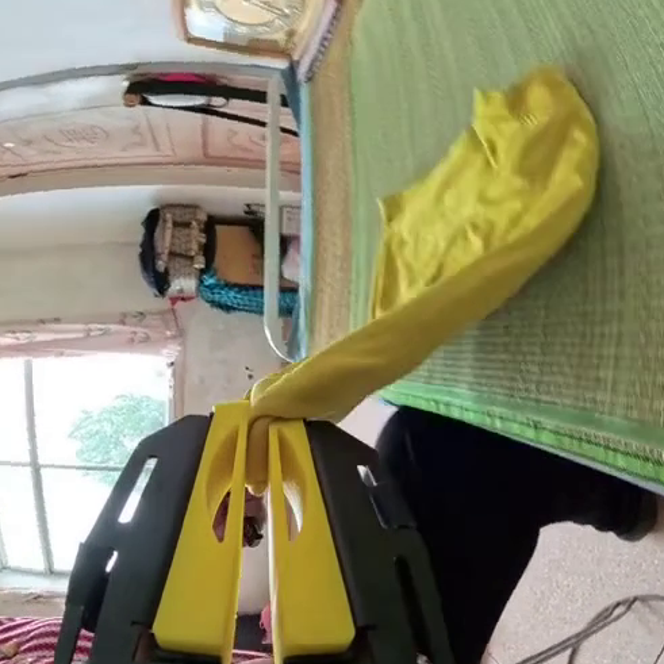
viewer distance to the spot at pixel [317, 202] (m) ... 0.90
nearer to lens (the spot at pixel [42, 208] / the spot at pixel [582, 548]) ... spot at pixel [582, 548]
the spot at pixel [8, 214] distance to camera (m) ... 1.84
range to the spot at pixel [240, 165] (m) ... 1.93
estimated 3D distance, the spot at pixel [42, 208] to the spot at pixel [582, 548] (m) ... 2.93
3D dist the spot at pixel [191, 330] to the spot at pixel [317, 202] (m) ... 2.18
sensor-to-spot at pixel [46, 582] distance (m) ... 2.33
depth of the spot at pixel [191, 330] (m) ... 2.80
